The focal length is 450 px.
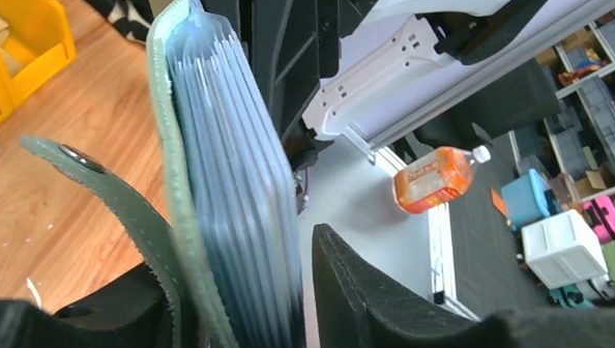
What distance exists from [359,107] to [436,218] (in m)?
0.601

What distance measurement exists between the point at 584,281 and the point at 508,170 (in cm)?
135.8

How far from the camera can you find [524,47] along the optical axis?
0.821 meters

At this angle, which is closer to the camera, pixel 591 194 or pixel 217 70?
pixel 217 70

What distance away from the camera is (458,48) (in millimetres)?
492

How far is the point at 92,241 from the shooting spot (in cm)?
47.1

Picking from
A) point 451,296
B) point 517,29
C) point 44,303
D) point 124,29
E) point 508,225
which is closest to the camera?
point 44,303

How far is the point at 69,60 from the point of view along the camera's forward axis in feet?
1.700

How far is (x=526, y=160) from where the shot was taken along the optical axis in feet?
16.022

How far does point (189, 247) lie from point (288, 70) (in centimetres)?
12.4

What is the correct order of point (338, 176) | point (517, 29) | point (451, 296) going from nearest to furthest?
1. point (517, 29)
2. point (338, 176)
3. point (451, 296)

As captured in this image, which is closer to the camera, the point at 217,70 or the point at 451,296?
the point at 217,70

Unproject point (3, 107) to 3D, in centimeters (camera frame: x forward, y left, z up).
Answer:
(42.6, 31.0, 6.8)

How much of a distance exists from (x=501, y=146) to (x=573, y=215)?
1426 mm

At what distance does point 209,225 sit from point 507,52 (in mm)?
871

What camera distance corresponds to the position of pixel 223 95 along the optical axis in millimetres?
87

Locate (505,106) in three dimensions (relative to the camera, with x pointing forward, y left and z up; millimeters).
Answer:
(2470, -1049, 363)

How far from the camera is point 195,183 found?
81mm

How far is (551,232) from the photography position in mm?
3758

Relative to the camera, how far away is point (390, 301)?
8.2cm

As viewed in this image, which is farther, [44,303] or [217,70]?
[44,303]

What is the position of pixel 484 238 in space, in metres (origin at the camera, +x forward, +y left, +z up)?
(3.530, -1.333, -0.492)

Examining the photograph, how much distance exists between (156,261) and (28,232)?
0.425 meters
